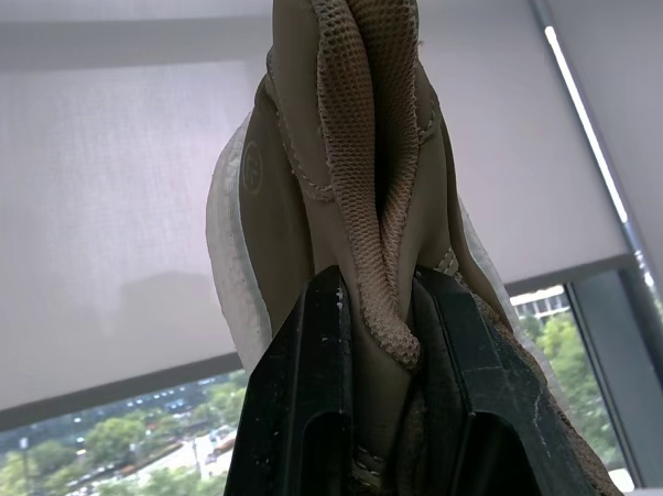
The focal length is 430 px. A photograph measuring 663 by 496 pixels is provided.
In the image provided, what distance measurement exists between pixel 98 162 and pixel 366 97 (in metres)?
0.772

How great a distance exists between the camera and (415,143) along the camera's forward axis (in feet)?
0.257

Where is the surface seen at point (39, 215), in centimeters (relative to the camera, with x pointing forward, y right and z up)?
(67.6, -45.8, 5.2)

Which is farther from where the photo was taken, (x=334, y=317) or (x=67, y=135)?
(x=67, y=135)

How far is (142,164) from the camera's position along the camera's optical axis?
74.6cm

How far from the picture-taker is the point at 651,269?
98.9 cm

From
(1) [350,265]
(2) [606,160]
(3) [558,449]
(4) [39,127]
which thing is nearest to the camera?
(3) [558,449]

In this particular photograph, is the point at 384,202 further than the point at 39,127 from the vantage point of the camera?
No

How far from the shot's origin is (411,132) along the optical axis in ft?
0.254

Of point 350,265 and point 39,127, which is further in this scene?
point 39,127

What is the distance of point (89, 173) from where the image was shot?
28.17 inches

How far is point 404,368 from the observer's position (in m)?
0.072

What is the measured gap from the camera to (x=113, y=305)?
68.6cm

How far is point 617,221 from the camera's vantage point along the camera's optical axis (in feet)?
3.308

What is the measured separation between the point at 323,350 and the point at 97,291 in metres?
0.720

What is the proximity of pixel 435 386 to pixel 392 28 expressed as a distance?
5.8cm

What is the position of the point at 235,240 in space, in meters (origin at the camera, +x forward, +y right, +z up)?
(0.133, -0.029, 0.003)

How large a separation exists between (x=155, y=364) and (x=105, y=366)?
0.073m

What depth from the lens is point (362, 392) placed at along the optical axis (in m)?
0.074

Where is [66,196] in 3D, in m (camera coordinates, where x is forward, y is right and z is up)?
(0.696, -0.426, 0.084)

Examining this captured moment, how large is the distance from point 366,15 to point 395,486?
78 mm

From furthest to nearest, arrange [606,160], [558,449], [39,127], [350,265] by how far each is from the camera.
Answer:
[606,160] → [39,127] → [350,265] → [558,449]

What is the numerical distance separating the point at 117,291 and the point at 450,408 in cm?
72.6
